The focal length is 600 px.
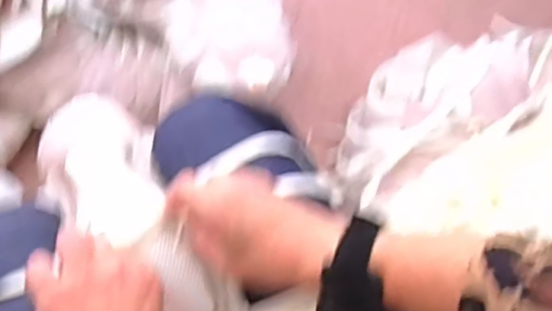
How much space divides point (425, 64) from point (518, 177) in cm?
21.7

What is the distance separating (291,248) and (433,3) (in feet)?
2.539

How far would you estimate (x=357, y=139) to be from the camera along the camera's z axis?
0.858m

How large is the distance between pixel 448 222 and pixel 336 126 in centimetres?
25.5

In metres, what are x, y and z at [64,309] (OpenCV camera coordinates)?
(-0.127, 0.091, 0.353)

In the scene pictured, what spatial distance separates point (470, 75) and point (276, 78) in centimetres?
29.6

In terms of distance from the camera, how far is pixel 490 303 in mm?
320

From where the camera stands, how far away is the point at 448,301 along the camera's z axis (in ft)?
1.098

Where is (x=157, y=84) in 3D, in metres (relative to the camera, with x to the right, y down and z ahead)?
(-0.168, -0.100, 0.818)

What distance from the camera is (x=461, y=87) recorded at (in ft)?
2.809

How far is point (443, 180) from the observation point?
77.4cm

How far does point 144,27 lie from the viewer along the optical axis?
2.623 ft

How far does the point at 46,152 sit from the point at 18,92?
1.288 ft

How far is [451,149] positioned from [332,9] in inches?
13.09

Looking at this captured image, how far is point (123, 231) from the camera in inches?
18.40

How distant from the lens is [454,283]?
335mm

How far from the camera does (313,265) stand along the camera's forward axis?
0.374 metres

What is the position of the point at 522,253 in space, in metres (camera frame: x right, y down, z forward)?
(0.125, 0.049, 0.328)
